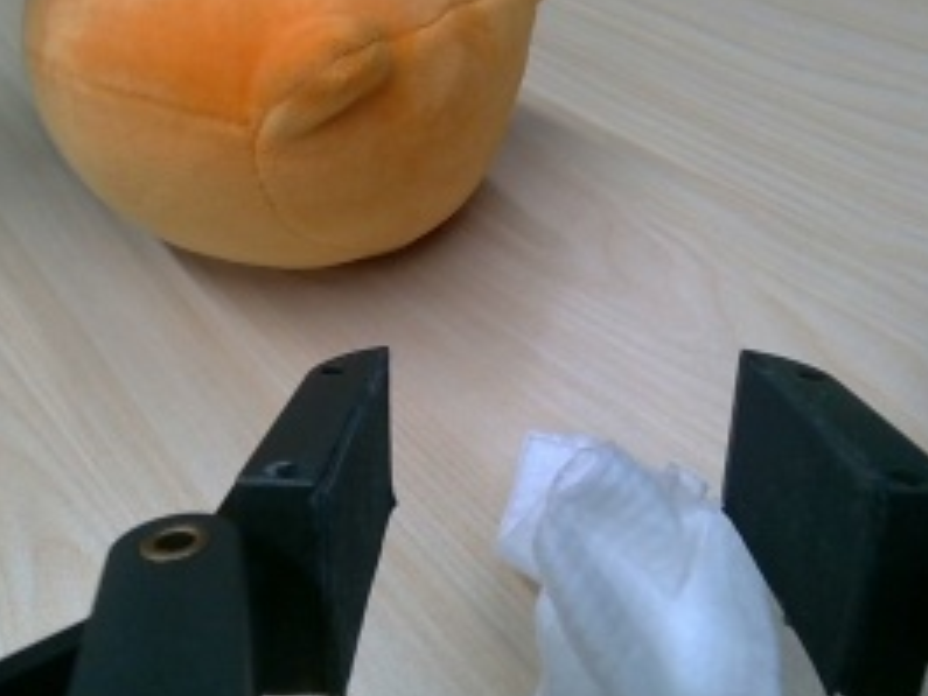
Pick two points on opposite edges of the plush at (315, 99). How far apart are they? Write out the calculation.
True span ≈ 12.5 cm
Edges: (36, 99), (513, 99)
Span in the image = 513 - 36 = 477 px
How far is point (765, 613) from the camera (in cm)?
11.9
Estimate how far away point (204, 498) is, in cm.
19.3
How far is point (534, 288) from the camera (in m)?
0.228
